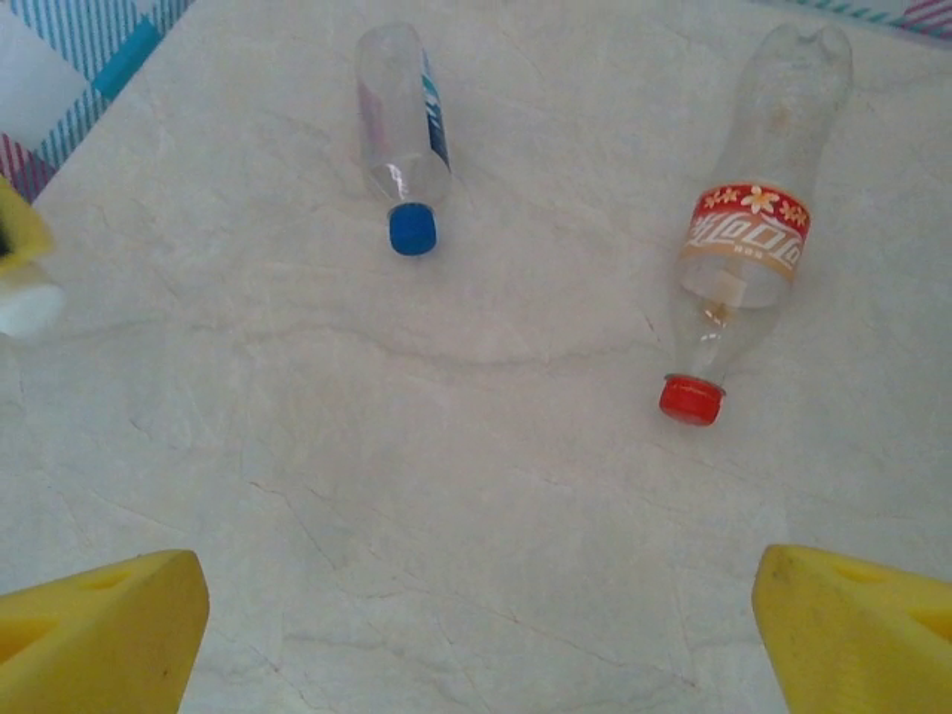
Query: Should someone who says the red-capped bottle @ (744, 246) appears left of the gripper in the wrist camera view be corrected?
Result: yes
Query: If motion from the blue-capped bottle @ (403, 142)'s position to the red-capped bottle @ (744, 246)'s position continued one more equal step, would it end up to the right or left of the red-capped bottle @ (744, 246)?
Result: right
